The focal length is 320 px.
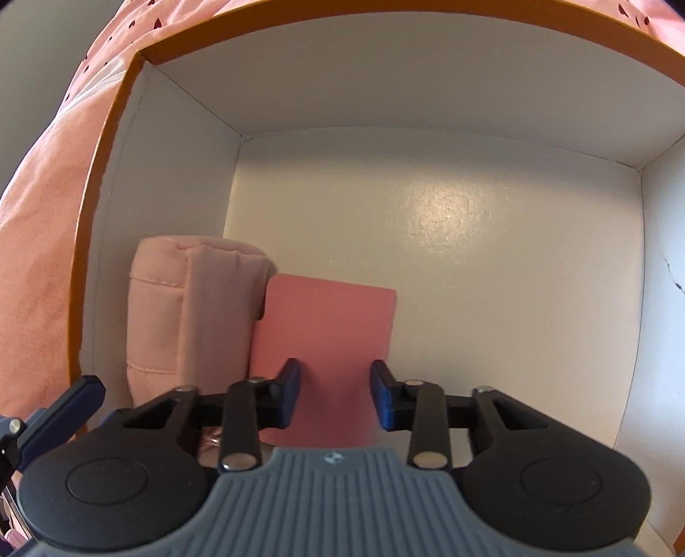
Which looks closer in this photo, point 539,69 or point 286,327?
point 539,69

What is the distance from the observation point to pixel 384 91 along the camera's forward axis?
0.446 ft

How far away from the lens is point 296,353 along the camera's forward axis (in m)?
0.158

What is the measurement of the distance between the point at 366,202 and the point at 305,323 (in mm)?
67

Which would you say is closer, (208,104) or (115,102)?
(115,102)

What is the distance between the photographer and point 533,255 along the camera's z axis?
0.143 meters

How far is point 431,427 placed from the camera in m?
0.069

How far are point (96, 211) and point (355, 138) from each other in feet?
0.441

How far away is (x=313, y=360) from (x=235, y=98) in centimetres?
14.2

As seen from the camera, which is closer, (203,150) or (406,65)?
(406,65)

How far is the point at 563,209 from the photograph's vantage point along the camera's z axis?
140 mm

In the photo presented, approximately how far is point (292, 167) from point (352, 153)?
0.034 metres

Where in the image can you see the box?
(298,76)

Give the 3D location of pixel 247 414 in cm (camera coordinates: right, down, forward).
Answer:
(-2.3, 3.3, 7.4)

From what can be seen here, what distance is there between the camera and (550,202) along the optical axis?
0.141m

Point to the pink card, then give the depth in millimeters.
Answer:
[329,319], 159 millimeters

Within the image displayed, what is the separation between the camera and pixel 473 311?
148 millimetres

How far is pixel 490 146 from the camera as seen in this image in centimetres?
14.8

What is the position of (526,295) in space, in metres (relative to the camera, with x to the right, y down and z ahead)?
(0.090, 0.007, 0.143)
